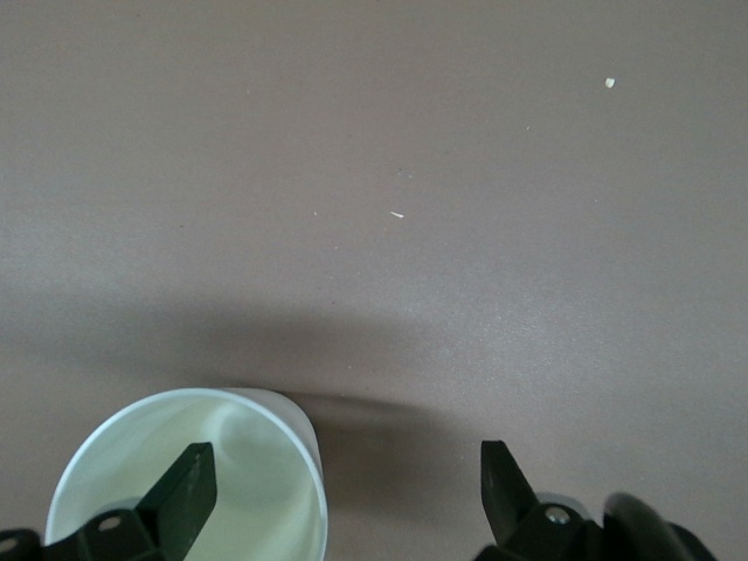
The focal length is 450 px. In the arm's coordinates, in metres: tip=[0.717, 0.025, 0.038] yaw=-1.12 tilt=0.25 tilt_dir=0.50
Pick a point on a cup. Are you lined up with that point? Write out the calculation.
Cup: at (269, 514)
Spot straight below the gripper: (353, 426)
Gap right in the picture ≈ -0.038 m
Gap up in the picture ≈ -0.037 m
Picture right, in the arm's axes = (cos(yaw), sin(yaw)) = (cos(-1.12), sin(-1.12)) = (0.436, -0.900)
Picture up, in the arm's axes = (-sin(yaw), cos(yaw)) = (0.900, 0.436)
Move = gap right · picture right + gap up · picture up = -0.038 · (0.436, -0.900) + (-0.037) · (0.900, 0.436) = (-0.050, 0.018) m
Target = tip + move = (0.717, 0.025) + (-0.050, 0.018) = (0.667, 0.043) m
Length of the move = √((-0.050)² + 0.018²) = 0.053 m
Lined up (within 0.02 m)? 0.053 ≥ 0.02, so no
